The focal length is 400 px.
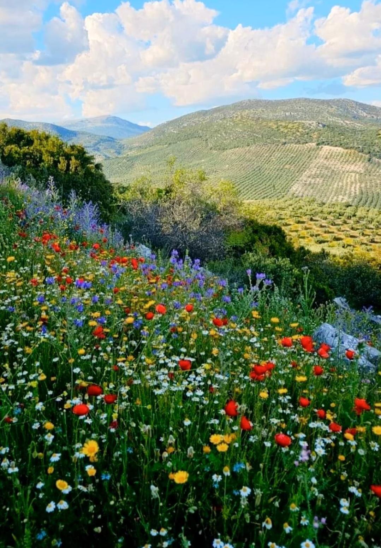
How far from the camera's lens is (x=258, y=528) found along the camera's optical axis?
1794mm

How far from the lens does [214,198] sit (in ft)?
74.7

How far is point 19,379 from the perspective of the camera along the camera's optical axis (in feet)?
9.21

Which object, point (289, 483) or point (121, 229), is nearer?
point (289, 483)

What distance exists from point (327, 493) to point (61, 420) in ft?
5.07

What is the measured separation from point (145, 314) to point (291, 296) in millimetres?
7790

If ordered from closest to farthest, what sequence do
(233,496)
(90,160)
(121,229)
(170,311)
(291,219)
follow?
(233,496)
(170,311)
(121,229)
(90,160)
(291,219)

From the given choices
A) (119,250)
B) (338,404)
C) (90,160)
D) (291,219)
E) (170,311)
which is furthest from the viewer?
(291,219)

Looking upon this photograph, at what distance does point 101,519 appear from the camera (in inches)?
75.7

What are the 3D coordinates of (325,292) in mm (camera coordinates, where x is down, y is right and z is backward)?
(635, 4673, -13977)

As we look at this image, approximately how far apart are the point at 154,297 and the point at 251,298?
110 centimetres

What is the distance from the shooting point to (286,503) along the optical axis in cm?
197

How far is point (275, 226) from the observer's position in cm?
2306

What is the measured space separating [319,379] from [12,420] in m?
2.22

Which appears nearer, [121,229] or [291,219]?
[121,229]

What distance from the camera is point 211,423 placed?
2.38m

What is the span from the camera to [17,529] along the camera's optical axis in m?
1.71

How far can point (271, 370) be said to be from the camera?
3000 millimetres

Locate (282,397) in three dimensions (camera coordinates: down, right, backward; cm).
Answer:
(83, 62, -272)

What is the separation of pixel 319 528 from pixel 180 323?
2.24 m

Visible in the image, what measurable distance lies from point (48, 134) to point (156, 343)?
61.4 ft

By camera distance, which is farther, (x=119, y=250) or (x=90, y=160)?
(x=90, y=160)

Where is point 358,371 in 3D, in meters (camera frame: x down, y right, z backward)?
(0.93, 1.62, -3.89)
